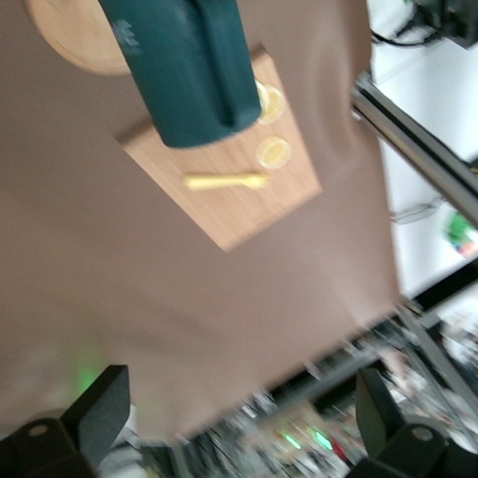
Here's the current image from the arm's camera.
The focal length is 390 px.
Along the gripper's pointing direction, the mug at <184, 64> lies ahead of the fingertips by 67 mm.
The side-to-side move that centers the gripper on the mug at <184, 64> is 37 mm to the left.
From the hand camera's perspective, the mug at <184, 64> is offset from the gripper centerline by 158 mm up.
